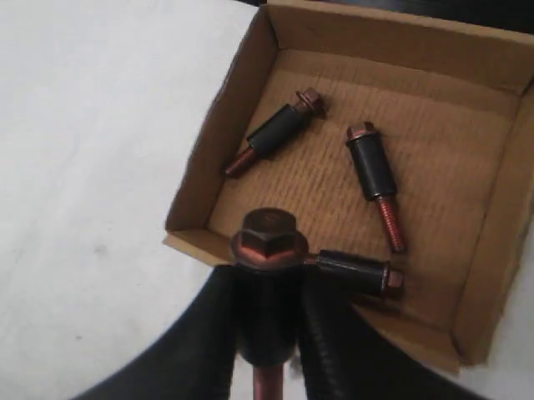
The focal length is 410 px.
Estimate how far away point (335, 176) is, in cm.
24.3
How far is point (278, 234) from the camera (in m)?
0.10
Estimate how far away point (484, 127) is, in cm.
22.7
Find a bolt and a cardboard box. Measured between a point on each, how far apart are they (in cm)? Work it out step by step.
Bolt: at (292, 118), depth ~ 24.2 cm
Cardboard box: at (442, 85), depth ~ 23.9 cm
Offset across the image ~ 8.9 cm
Depth offset = 24.2 - 23.9 = 0.3 cm
Straight-line distance = sqrt(offset across the image**2 + depth offset**2) = sqrt(8.9**2 + 0.3**2) = 8.9 cm
